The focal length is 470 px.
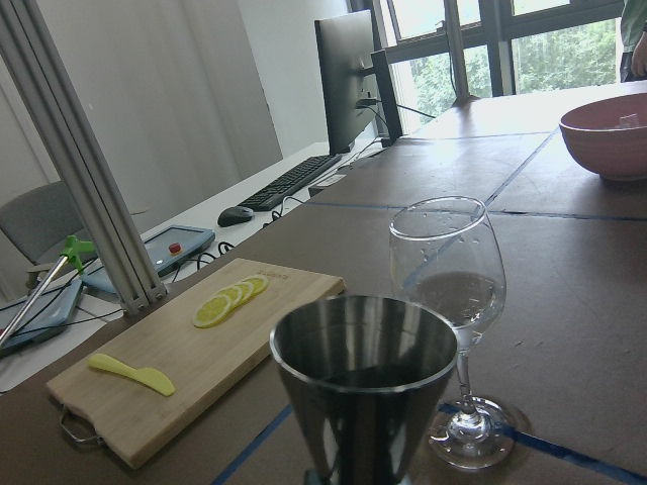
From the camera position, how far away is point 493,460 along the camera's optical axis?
1.181 feet

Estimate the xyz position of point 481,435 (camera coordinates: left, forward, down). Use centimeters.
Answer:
(-12.8, 38.2, 15.5)

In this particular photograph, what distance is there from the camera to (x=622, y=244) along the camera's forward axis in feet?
1.882

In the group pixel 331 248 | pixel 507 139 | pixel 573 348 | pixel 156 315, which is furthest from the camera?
pixel 507 139

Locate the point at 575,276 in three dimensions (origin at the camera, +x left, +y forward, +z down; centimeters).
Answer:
(-29.1, 54.4, 3.6)

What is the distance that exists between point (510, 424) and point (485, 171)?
640mm

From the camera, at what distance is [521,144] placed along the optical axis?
1.015 m

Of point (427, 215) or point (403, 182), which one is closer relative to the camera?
point (427, 215)

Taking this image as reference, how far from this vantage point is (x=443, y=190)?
0.906 metres

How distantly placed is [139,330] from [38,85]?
35.8 cm

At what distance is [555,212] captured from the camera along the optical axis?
698 millimetres

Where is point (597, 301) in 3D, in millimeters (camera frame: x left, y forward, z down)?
(-288, 494, 59)

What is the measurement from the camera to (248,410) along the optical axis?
1.619ft

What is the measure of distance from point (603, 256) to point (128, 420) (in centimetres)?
57.7

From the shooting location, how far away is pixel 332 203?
1019 millimetres

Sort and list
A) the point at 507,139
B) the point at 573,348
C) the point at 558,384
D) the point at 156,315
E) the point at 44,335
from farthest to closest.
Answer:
1. the point at 507,139
2. the point at 44,335
3. the point at 156,315
4. the point at 573,348
5. the point at 558,384

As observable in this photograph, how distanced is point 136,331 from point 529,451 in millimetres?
547

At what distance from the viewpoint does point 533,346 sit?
0.462m

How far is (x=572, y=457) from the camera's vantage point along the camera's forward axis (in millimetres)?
346

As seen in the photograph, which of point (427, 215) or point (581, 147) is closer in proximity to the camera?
point (427, 215)

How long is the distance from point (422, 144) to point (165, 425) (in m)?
0.980

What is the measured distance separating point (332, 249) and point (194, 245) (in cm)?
53.5

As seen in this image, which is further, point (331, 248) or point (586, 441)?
point (331, 248)
